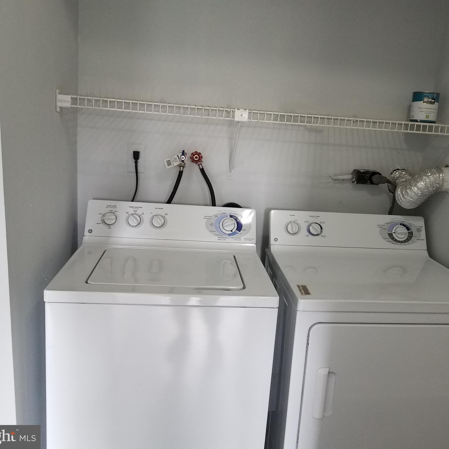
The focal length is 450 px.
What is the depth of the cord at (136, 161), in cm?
187.9
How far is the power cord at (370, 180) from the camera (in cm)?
203.8
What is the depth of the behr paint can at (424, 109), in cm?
181.0
